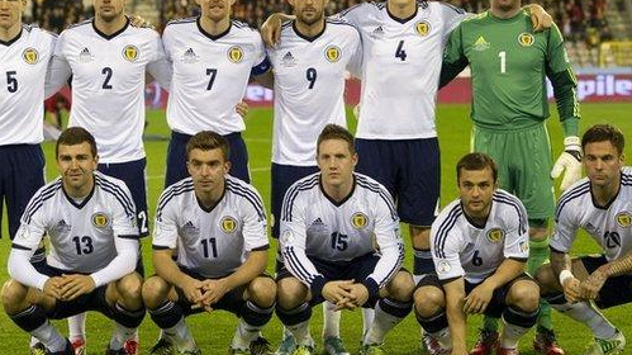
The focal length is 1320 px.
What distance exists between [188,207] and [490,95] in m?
1.98

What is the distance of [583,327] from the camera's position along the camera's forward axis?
27.4 ft

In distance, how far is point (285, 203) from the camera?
24.0 ft

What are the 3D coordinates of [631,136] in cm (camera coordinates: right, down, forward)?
(506, -66, 2119)

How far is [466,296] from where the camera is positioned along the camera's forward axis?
23.4 feet

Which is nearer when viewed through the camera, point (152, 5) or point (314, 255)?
point (314, 255)

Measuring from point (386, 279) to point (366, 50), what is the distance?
175cm

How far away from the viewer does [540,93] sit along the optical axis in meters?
8.01

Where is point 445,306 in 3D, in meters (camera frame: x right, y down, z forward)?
(0.69, 0.69, 7.10)

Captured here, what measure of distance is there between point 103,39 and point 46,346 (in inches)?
74.6

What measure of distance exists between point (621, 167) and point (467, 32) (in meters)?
1.38

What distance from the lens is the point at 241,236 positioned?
289 inches

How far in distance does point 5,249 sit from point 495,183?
5.90 m

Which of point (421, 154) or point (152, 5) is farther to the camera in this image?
point (152, 5)

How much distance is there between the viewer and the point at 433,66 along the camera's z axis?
26.9 feet

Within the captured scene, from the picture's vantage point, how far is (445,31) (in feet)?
27.1

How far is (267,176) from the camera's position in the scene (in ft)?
54.9

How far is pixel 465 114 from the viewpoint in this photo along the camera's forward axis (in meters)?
25.7

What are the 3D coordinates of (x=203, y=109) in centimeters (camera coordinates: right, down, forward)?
(-69, -41, 803)

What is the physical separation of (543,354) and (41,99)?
10.9 feet
